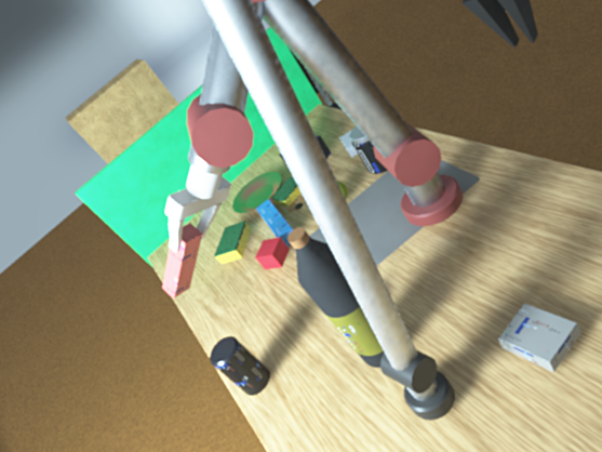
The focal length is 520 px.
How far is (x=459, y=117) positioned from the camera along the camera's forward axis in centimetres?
281.3

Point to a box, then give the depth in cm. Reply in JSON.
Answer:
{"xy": [275, 221], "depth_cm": 138.2}

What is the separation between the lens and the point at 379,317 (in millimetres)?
698

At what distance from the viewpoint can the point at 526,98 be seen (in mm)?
2618

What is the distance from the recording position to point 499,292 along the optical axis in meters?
0.908

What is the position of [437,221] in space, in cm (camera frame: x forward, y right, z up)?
(109.8, 28.6, 1.0)

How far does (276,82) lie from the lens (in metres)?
0.529

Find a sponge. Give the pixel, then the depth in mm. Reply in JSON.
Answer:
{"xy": [232, 242], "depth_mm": 1425}

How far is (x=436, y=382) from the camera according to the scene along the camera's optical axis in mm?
803

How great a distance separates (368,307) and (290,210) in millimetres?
783

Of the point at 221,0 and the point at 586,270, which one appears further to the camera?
the point at 586,270

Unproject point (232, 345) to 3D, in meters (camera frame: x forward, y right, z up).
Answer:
(0.989, -0.130, -0.227)

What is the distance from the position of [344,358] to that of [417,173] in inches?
15.27

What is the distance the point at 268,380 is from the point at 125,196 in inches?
33.78

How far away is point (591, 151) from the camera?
2151 mm

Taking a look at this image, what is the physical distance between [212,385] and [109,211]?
1.098 m

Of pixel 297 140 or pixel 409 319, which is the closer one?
pixel 297 140

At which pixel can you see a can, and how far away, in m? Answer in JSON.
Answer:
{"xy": [240, 366], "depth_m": 0.988}

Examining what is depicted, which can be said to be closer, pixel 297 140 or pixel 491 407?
pixel 297 140

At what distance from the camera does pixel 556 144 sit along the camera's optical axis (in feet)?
7.510

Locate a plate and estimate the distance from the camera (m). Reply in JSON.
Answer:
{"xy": [256, 191], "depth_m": 1.627}
